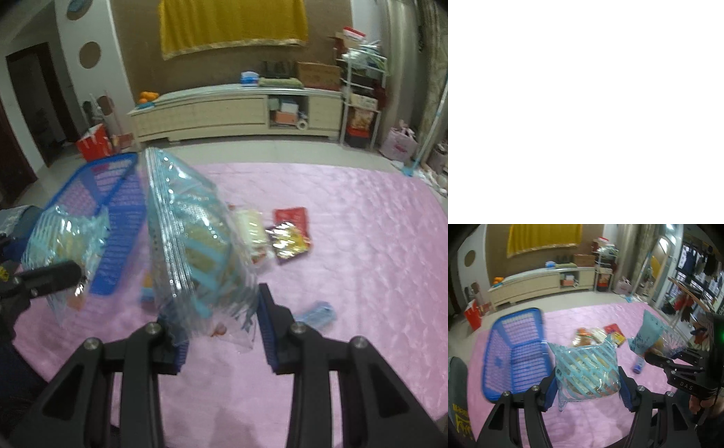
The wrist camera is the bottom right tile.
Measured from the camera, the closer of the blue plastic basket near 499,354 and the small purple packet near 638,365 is the blue plastic basket.
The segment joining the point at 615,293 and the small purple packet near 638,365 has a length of sixty-seven inches.
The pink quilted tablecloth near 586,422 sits eight inches from the camera.
